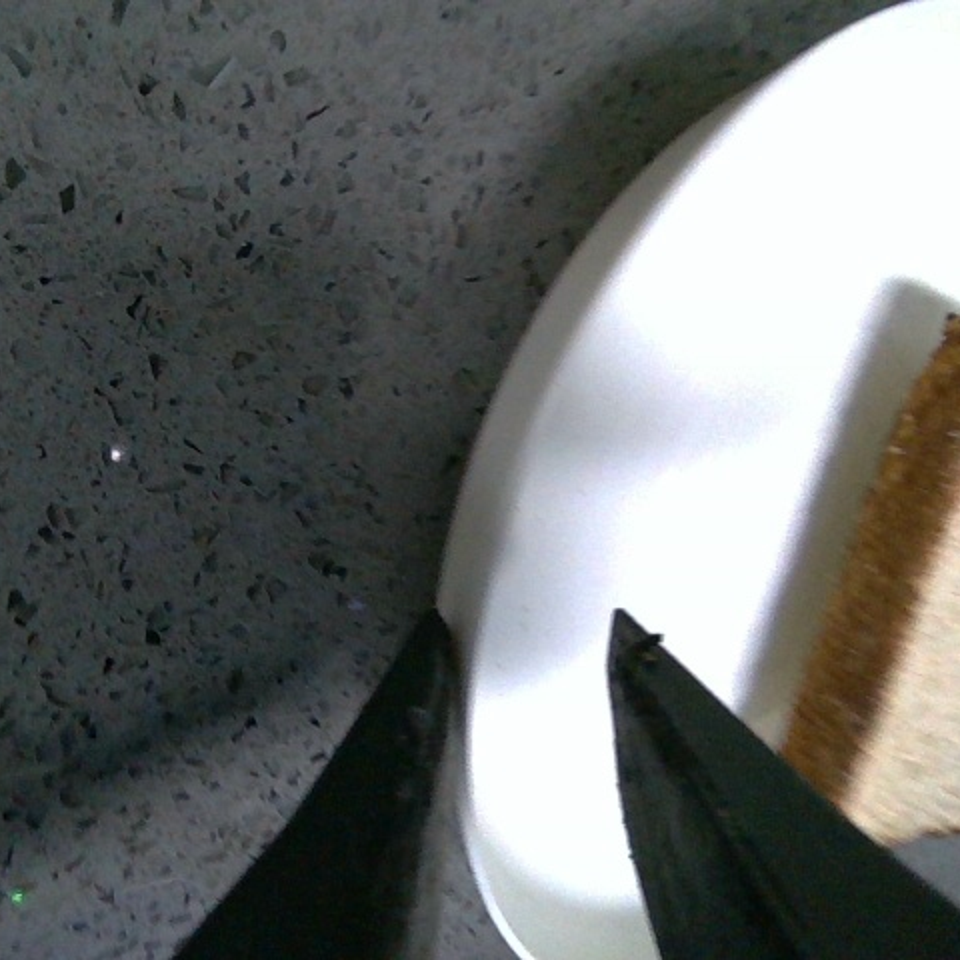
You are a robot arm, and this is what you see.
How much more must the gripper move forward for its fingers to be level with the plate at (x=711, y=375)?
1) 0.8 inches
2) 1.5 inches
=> 2)
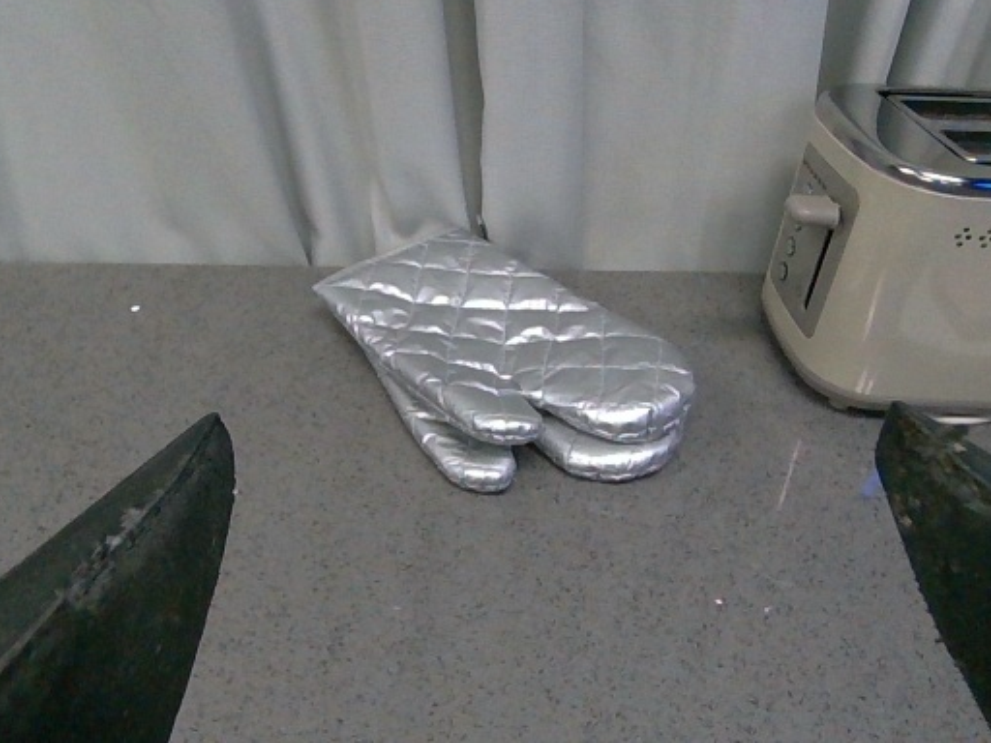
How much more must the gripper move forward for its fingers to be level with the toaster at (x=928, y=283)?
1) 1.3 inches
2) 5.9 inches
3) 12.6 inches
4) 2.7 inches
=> 3)
